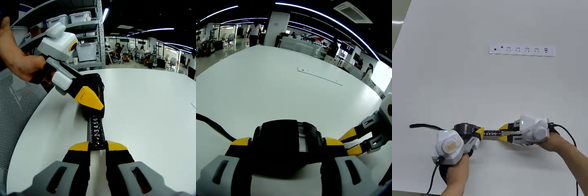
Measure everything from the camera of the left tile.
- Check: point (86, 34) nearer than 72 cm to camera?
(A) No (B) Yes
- A
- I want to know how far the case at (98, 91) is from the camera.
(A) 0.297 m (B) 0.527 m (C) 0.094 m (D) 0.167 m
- D
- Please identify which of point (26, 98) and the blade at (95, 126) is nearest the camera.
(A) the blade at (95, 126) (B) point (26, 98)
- A
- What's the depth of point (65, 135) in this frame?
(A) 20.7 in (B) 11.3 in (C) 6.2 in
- C
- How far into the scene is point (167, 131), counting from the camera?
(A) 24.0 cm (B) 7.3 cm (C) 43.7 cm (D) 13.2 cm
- D
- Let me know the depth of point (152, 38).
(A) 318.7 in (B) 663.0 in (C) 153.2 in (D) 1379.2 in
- C
